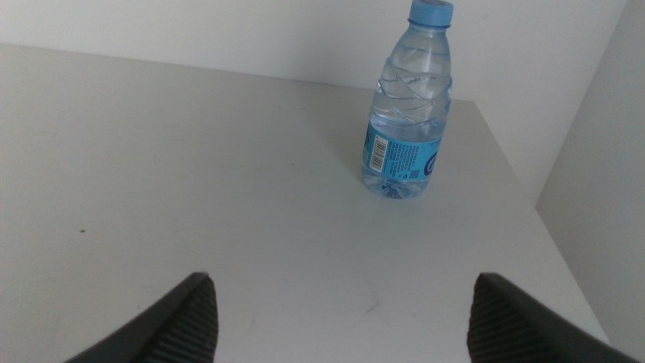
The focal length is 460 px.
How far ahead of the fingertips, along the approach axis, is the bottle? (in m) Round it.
About 0.27 m along the axis.
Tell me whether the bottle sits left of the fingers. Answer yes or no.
No.
